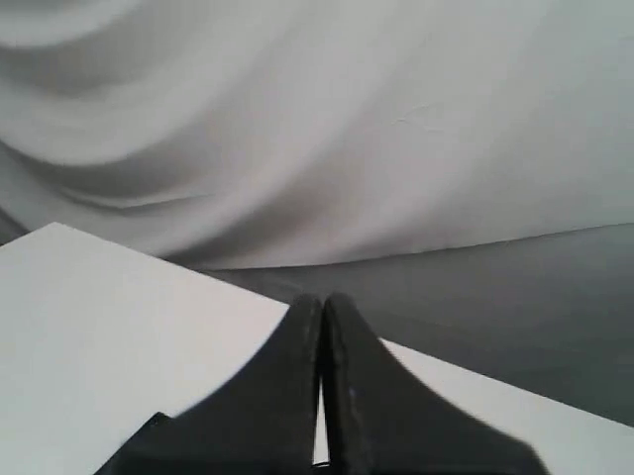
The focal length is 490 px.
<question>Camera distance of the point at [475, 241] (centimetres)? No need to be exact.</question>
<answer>About 78 cm.</answer>
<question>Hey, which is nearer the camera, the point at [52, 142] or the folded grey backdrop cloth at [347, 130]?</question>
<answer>The folded grey backdrop cloth at [347, 130] is closer to the camera.</answer>
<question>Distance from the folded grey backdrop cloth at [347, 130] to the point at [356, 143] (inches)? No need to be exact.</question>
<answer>approx 1 in</answer>
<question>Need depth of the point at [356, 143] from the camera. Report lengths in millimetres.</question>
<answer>I'd say 779 mm.</answer>
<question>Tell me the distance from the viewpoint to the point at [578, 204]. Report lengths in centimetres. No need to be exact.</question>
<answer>67 cm.</answer>
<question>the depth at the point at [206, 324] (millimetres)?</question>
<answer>It's roughly 719 mm from the lens.</answer>
